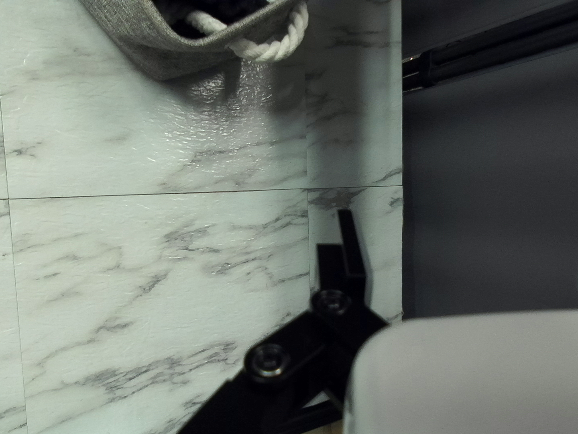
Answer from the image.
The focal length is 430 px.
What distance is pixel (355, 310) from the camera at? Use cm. 10.0
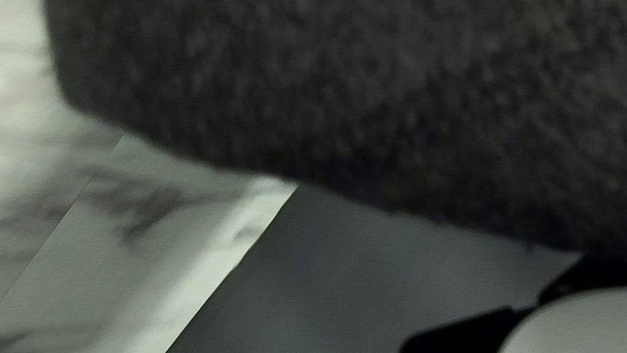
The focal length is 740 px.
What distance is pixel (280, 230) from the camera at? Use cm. 58.2
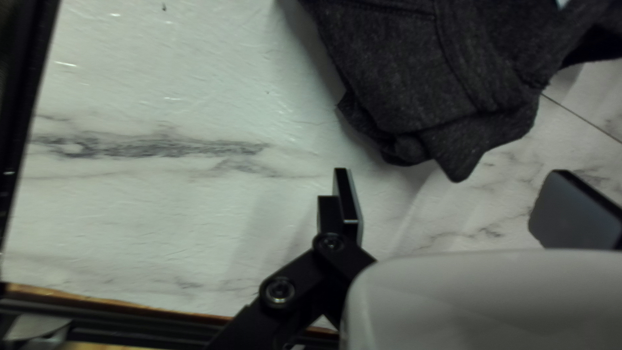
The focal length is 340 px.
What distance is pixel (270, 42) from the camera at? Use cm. 21.9
